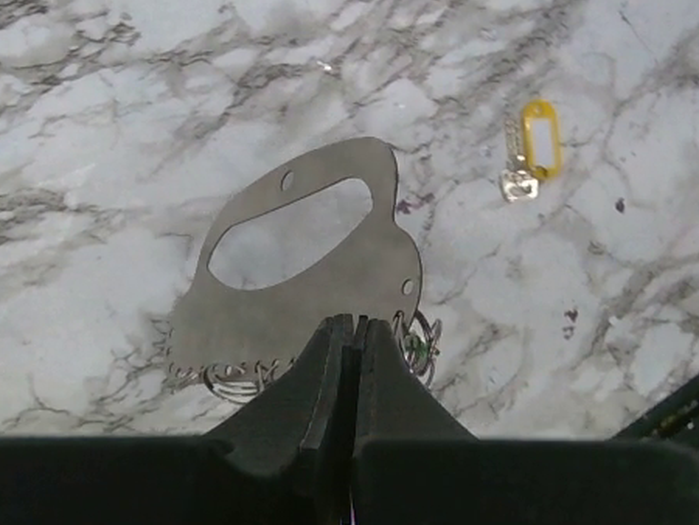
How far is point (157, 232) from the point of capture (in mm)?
318

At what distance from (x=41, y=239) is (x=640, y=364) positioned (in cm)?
37.4

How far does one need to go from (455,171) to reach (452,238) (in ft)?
0.130

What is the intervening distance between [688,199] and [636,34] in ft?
0.386

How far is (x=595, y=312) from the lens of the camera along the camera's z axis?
39.3cm

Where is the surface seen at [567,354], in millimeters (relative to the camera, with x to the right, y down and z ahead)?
(143, 60, 390)

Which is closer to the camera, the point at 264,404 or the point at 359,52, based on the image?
the point at 264,404

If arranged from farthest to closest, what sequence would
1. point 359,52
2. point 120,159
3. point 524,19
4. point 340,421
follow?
point 524,19
point 359,52
point 120,159
point 340,421

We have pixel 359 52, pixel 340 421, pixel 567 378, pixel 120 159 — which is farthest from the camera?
pixel 567 378

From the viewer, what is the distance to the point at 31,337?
0.307m

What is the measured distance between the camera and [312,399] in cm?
9.2

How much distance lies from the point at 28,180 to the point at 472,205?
237mm

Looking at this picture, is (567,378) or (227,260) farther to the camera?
(567,378)

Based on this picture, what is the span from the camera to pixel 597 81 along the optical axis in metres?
0.378

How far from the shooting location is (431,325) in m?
0.360

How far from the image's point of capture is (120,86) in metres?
0.307

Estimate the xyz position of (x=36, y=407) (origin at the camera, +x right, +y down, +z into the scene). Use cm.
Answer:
(-15.5, 7.2, 31.1)

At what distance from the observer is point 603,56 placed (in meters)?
0.377

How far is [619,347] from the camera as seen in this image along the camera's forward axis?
401 mm

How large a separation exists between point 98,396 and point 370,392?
26.3 cm

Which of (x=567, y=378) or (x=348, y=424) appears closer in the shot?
(x=348, y=424)

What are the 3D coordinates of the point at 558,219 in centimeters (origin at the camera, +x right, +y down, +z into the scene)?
(13.3, -2.7, 37.9)

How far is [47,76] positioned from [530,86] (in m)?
0.265
